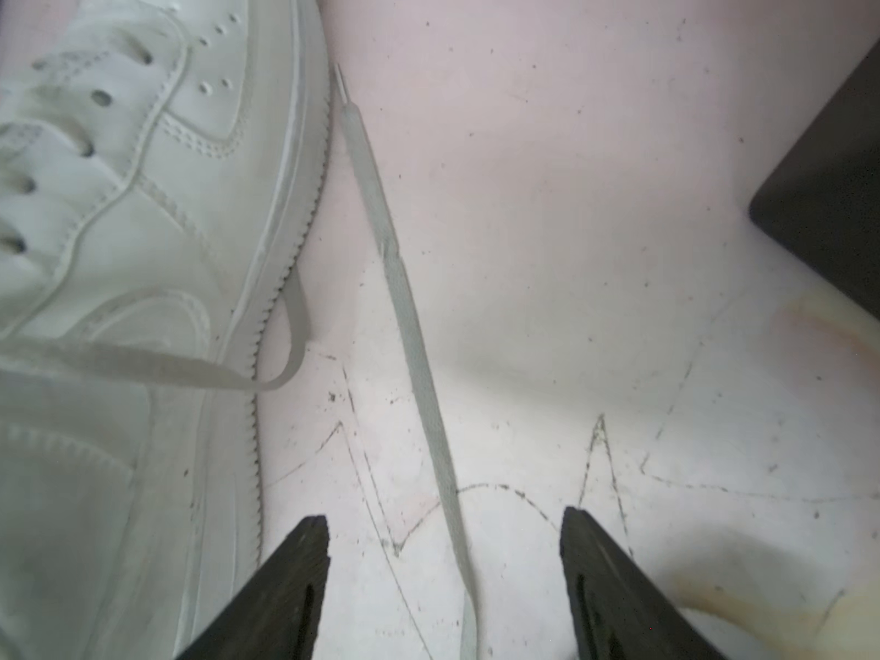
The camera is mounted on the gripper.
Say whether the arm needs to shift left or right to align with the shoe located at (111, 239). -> Left
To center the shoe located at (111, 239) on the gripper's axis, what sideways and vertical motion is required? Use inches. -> Left 3.2 in, up 2.5 in
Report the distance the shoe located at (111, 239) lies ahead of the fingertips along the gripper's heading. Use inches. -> 1.0 in
